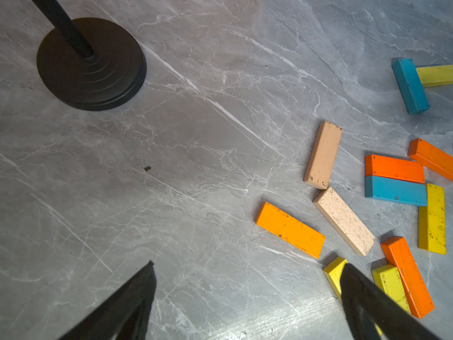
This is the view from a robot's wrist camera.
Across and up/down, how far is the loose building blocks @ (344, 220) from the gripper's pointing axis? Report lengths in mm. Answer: Aligning the claw with the loose building blocks @ (344, 220) in the gripper frame takes 122 millimetres to the right and 79 millimetres down.
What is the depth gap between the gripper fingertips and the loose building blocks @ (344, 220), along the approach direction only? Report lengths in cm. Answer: It's 12.7 centimetres.
